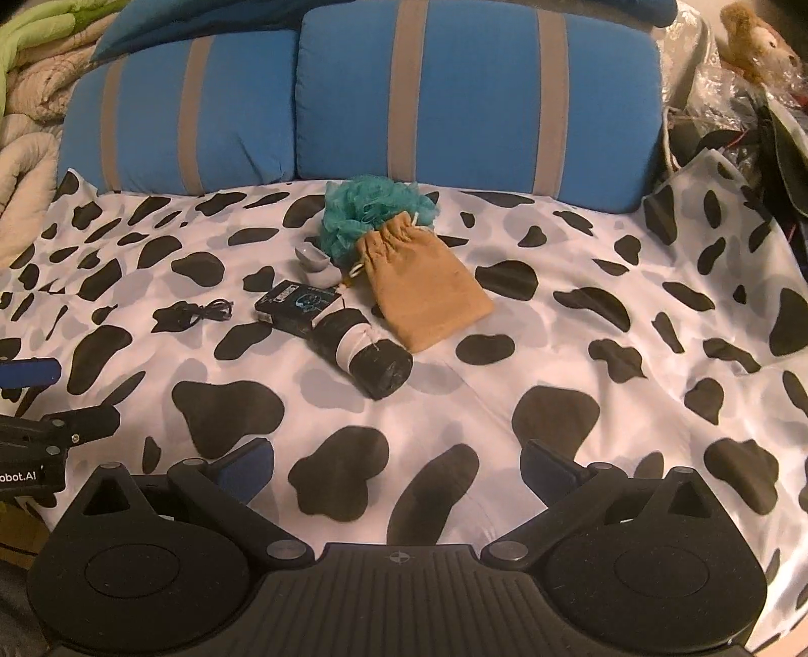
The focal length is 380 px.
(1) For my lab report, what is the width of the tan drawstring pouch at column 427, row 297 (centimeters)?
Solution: About 8.5 cm.
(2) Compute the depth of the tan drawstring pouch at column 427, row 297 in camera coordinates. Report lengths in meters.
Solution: About 0.339 m from the camera.
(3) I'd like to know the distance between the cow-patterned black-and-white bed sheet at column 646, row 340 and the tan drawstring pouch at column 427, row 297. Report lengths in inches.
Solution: Looks like 8.7 in.
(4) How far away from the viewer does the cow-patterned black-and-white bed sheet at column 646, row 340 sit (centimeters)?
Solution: I'd estimate 31.3 cm.
